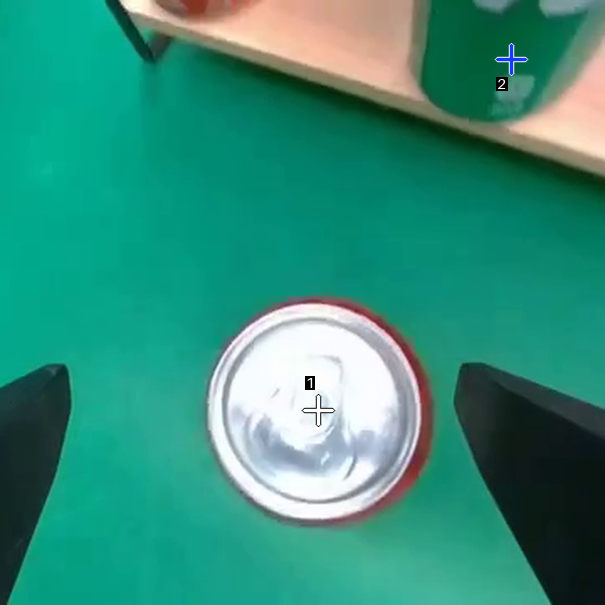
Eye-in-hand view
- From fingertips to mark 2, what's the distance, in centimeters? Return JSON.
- {"value_cm": 14.5}
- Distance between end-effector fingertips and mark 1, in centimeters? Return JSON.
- {"value_cm": 3.4}
